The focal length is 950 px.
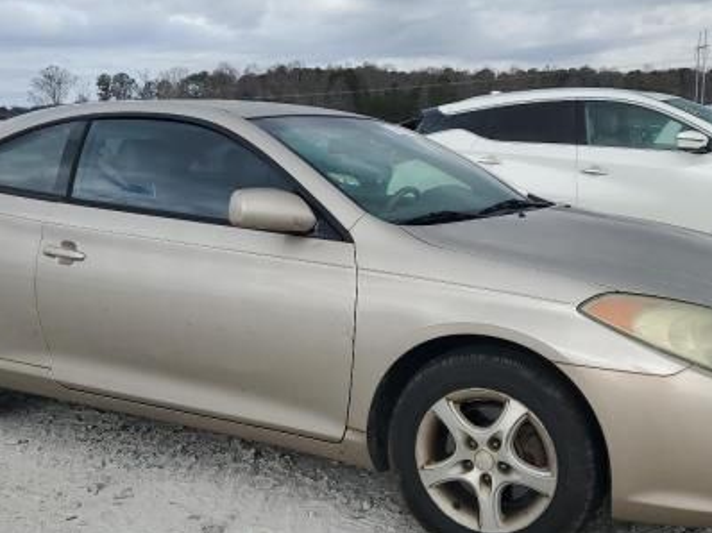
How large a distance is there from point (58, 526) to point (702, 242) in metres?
2.64

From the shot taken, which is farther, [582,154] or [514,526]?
[582,154]

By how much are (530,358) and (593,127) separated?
586cm

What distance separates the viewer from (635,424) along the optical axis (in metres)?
2.74

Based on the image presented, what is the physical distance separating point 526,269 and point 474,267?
0.17 meters

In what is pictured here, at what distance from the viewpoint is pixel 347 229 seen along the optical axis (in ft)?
10.8

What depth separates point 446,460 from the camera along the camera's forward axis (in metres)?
3.06

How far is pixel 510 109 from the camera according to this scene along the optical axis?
875 cm

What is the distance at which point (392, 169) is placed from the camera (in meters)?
3.83

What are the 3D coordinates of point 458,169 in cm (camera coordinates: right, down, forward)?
(46, -43, 425)

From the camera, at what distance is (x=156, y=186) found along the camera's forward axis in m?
3.76

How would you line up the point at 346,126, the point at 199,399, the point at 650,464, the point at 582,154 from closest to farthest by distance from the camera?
1. the point at 650,464
2. the point at 199,399
3. the point at 346,126
4. the point at 582,154

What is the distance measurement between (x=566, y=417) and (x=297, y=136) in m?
1.57

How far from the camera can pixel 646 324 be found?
282cm

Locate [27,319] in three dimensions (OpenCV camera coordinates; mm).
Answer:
(-1359, 219, 3930)

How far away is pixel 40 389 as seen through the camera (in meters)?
4.03

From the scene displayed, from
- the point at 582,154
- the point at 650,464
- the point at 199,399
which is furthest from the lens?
the point at 582,154

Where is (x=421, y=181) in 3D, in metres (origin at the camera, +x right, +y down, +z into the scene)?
(0.26, -0.34, 3.85)

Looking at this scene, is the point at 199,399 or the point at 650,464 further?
the point at 199,399

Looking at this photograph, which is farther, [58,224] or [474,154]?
[474,154]

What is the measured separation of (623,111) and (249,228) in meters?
5.73

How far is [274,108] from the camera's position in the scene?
408 centimetres

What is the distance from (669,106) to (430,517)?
6016mm
